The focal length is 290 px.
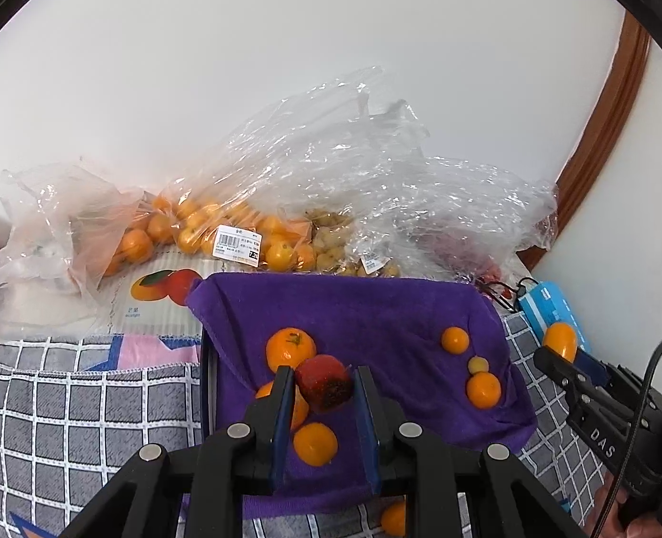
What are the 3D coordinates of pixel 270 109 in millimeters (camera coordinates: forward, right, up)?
(251, -56, 156)

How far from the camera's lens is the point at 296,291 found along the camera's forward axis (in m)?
0.288

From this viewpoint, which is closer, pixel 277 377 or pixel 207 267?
pixel 277 377

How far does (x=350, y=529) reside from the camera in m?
0.162

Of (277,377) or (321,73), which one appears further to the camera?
(321,73)

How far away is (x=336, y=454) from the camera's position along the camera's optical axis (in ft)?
0.668

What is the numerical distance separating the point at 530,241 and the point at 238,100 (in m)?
0.525

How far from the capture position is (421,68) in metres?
0.304

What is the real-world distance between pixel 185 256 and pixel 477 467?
0.342 m

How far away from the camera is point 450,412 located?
0.254m

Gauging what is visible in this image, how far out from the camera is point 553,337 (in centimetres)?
16.9

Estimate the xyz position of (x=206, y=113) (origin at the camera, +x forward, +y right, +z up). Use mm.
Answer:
(289, -143, 188)

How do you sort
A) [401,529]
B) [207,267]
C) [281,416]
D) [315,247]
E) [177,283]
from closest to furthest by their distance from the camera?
[281,416] → [401,529] → [177,283] → [207,267] → [315,247]

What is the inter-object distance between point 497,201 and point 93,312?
416 millimetres

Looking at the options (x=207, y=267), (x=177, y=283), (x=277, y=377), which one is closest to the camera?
(x=277, y=377)

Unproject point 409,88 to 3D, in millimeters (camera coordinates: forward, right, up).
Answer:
(324, 104, 241)

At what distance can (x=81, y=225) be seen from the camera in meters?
0.173

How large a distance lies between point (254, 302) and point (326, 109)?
197mm

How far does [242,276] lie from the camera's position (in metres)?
0.270

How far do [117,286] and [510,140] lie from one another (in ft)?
2.010

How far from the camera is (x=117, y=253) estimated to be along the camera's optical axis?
264 mm

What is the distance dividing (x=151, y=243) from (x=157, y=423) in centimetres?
20.6
